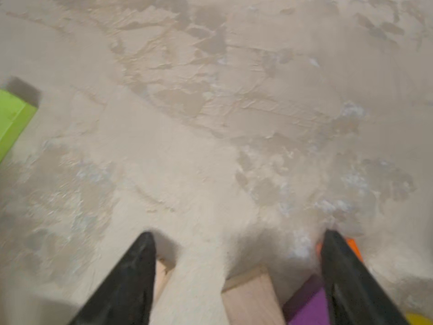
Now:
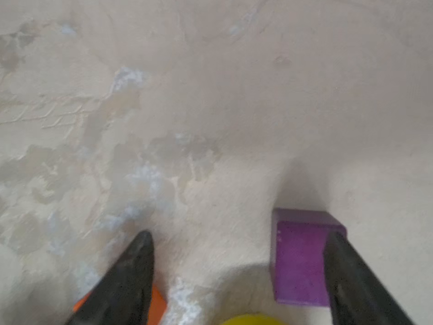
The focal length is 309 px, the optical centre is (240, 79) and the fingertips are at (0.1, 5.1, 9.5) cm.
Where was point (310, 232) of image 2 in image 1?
out of view
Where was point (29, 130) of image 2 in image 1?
[277, 121]
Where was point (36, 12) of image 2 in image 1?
[293, 43]
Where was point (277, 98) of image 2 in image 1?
out of view
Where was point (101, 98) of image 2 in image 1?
[331, 117]
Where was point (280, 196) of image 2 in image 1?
out of view
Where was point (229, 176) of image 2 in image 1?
[419, 206]
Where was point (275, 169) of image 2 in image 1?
out of view
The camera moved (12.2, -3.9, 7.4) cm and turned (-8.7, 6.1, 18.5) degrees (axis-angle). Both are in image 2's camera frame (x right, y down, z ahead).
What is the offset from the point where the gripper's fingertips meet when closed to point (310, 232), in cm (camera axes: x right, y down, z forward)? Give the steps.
Match in image 1: out of view, so can't triangulate
Depth ≈ 13.0 cm
Right of the camera ≈ 3.0 cm
Down from the camera ≈ 6.0 cm
Offset = (right, down, depth) - fingertips = (3.0, 6.0, 13.0) - (0.1, 5.1, 9.5) = (2.9, 0.9, 3.5) cm
Is that point where the fingertips would close? no
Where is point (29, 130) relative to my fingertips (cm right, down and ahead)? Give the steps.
Match in image 1: (277, 121)
Lens distortion: small
Without the rotation = (277, 121) rotated by (8.7, -6.1, -18.5) degrees = (248, 66)
Shift in x = 248 - 29 = 219 px
Pixels from centre = 248 - 240 = 8 px
Depth = (focal length × move right - pixels from centre × move ahead) / shift = (309 × 12.2 - 8 × 7.4) / 219 = (3769.8 - 59.2) / 219 = 3710.6 / 219 = 16.9 cm
Right of the camera ≈ -11.5 cm
Down from the camera ≈ 2.6 cm
Offset = (right, down, depth) - fingertips = (-11.5, 2.6, 16.9) - (0.1, 5.1, 9.5) = (-11.6, -2.5, 7.4) cm
Is that point where the fingertips would close? no
